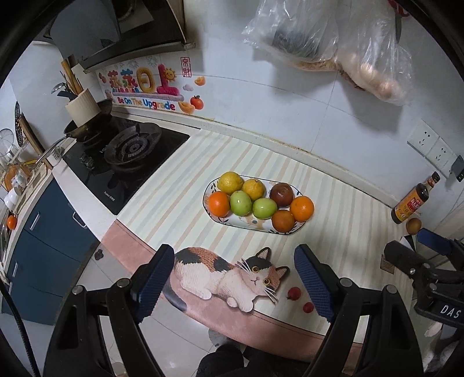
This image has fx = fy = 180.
Prompt: Would cropping away the left half of this picture keep the dark stove at (113, 178) in view?
(A) no (B) yes
Response: A

Prompt: Should a person facing the camera turn right to look at the dark stove at (113, 178)?
(A) no (B) yes
Response: B

